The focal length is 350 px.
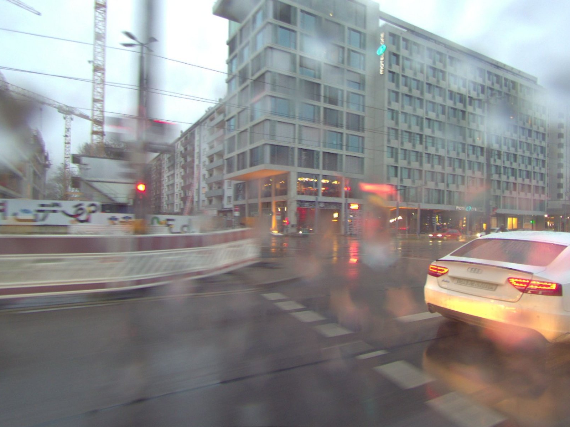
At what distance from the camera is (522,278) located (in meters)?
3.74

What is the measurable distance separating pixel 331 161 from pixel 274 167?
12193mm

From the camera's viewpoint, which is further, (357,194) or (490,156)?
(490,156)

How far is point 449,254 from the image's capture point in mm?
4301

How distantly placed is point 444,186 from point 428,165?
200 inches

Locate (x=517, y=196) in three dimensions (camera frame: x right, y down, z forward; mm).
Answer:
(47969, -3251, 75051)

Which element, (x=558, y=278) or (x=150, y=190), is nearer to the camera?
(x=558, y=278)

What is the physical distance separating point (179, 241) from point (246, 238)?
2495 mm

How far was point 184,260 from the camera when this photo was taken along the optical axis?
7.01 meters

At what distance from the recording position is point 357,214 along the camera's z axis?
54.4 metres

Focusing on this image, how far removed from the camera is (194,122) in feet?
22.7

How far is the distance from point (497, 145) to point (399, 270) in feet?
257

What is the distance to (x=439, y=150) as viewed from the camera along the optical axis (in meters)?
61.4

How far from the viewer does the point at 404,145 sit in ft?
186

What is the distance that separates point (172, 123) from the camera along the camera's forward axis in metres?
6.75

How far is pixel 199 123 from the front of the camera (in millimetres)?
7134

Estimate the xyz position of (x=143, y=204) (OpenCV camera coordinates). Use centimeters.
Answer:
(-265, -17, 642)

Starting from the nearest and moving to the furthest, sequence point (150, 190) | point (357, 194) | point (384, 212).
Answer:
1. point (150, 190)
2. point (357, 194)
3. point (384, 212)

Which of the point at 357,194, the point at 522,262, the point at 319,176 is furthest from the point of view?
the point at 357,194

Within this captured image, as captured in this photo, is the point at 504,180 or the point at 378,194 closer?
the point at 378,194

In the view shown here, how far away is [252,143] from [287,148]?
4.89 m

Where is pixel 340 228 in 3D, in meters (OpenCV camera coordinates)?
(8.09, 2.21, 52.22)

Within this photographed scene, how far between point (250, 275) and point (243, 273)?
507 mm
